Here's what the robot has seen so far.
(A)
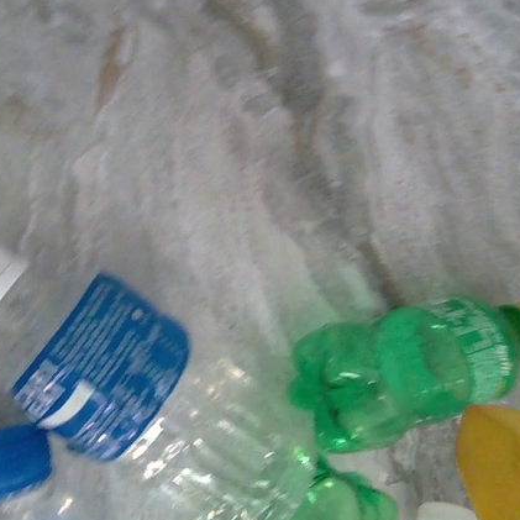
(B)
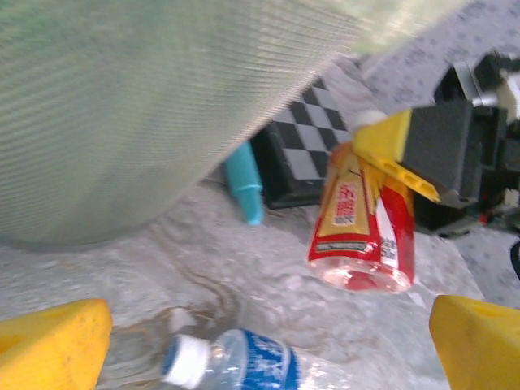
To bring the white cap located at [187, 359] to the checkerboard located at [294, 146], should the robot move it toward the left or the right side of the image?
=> right
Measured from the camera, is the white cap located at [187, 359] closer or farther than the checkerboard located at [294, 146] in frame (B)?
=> closer
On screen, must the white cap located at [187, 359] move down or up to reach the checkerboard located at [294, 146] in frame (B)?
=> up
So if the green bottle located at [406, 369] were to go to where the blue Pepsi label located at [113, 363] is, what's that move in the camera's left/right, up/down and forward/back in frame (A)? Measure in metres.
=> left by 0.126 m, up by 0.016 m and back by 0.058 m
